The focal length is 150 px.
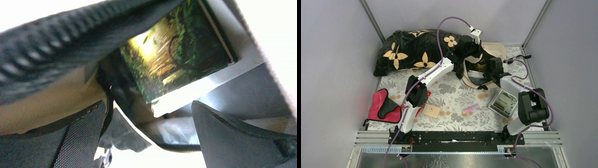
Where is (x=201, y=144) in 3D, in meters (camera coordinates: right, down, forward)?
(0.043, 0.048, 0.125)

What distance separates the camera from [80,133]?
0.317 feet

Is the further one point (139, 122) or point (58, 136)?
point (139, 122)

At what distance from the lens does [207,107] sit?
12.0 centimetres

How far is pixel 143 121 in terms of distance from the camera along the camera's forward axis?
0.266 meters

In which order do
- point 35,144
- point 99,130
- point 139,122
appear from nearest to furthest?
point 35,144 → point 99,130 → point 139,122

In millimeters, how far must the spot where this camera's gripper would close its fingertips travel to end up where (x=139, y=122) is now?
128

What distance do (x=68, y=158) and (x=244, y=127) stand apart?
0.098m

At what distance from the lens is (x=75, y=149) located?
0.090 meters

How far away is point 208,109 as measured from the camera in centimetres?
11.4

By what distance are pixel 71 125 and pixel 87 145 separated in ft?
0.094

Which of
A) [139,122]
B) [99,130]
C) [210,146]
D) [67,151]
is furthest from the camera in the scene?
[139,122]

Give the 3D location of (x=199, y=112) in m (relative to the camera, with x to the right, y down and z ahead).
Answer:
(0.042, 0.023, 0.130)

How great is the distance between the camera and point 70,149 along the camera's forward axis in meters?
0.084

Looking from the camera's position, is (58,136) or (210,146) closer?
(58,136)

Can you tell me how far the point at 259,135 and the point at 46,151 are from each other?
93 millimetres

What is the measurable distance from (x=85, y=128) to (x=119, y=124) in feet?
0.574

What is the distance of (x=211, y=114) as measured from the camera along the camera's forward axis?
0.106m

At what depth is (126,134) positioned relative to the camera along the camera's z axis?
0.889ft

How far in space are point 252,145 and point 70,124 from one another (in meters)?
0.091

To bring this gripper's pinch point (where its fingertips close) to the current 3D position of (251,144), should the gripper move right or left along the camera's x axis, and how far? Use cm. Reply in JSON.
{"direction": "right", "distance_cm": 4.4}

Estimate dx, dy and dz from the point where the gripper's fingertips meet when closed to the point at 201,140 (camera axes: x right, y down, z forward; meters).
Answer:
(0.043, 0.027, -0.024)

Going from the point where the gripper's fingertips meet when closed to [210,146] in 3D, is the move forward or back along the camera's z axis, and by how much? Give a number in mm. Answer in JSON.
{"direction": "back", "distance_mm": 44}

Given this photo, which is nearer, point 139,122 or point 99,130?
point 99,130

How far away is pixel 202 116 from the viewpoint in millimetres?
122

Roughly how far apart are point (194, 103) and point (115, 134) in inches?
7.14

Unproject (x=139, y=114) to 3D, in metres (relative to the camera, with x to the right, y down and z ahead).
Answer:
(-0.020, 0.051, 0.270)
